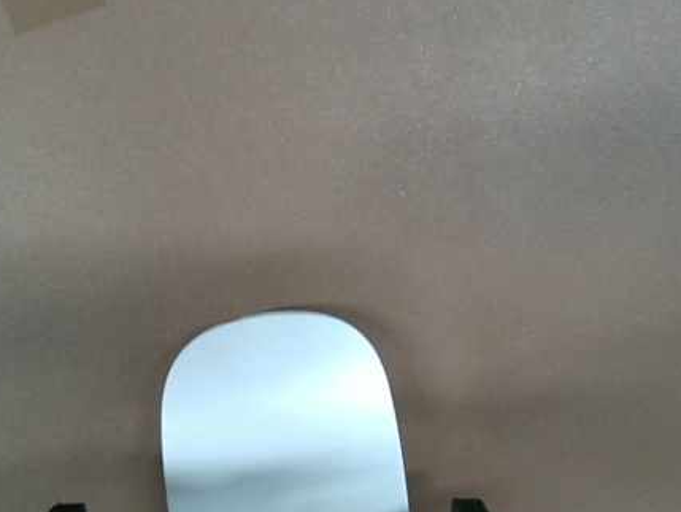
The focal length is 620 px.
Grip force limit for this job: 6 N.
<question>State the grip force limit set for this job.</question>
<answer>6 N</answer>
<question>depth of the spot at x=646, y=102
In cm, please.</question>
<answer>16.2</answer>
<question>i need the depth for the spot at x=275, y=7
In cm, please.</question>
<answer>15.1</answer>
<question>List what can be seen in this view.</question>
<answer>Pale rounded object, brown surface, two dark tips at the bottom edge, tan patch in a corner</answer>
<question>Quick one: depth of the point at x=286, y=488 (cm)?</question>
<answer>14.6</answer>
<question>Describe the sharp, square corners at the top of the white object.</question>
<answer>Its top corners are rounded, not square.</answer>
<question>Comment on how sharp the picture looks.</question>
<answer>The image is somewhat soft and grainy, with little fine detail.</answer>
